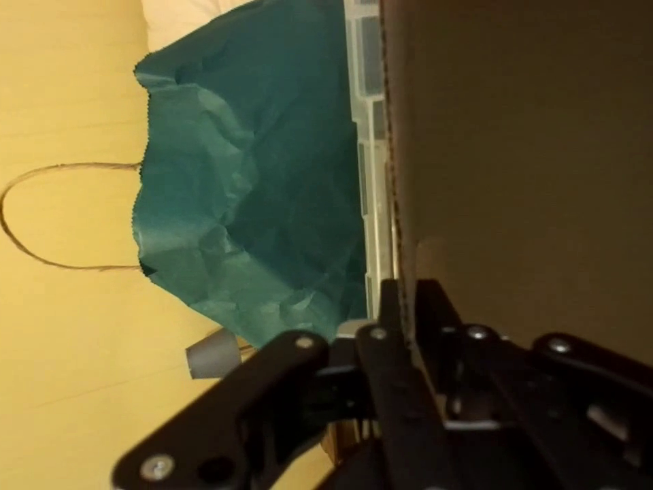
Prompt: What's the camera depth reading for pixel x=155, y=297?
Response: 1.83 meters

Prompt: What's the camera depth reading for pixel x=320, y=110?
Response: 0.28 meters

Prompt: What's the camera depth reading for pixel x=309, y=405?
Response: 0.12 meters

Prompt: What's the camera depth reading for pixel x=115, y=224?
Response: 1.68 meters

